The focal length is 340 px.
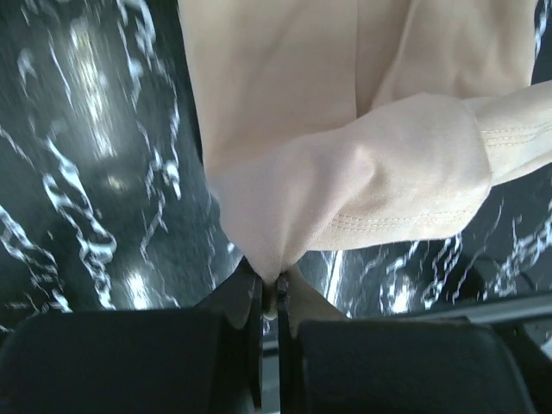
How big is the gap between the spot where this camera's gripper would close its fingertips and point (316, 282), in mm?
203

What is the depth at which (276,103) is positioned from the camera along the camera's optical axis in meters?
0.23

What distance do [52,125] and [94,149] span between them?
2.7 centimetres

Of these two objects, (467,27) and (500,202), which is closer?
(467,27)

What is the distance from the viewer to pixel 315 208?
0.12 meters

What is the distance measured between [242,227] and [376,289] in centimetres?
28.9

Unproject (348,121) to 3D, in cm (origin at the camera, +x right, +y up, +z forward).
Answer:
(5.2, 6.5, 24.4)

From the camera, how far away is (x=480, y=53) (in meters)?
0.25

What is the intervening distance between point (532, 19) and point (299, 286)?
0.28 metres

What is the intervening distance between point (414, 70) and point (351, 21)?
0.06 metres

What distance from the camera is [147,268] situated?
283 millimetres

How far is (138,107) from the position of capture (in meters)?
0.22

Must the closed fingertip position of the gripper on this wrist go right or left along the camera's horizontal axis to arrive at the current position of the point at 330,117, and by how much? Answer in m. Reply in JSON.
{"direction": "right", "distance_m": 0.041}

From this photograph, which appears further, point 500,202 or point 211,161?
point 500,202

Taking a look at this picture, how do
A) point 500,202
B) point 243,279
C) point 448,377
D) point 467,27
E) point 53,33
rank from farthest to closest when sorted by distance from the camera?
1. point 500,202
2. point 467,27
3. point 53,33
4. point 243,279
5. point 448,377

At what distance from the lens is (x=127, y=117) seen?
21.8cm

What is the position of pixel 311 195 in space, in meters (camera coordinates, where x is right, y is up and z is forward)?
(0.012, 0.005, 0.122)

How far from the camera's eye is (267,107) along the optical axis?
9.14 inches

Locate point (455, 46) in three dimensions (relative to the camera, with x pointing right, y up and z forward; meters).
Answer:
(0.129, 0.119, 0.241)

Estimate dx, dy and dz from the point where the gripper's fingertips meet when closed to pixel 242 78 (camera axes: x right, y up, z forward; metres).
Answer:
(-0.021, 0.105, 0.070)

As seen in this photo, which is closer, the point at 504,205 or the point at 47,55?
the point at 47,55

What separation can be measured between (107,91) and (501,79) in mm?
278

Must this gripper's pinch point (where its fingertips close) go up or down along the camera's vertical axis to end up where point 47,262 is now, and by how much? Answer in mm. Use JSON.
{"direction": "down", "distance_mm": 22}

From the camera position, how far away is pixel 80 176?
0.23 metres

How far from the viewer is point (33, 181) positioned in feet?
0.74

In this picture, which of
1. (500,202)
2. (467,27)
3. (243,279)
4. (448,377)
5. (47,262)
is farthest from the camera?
(500,202)

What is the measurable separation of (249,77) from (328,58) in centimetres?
5.5
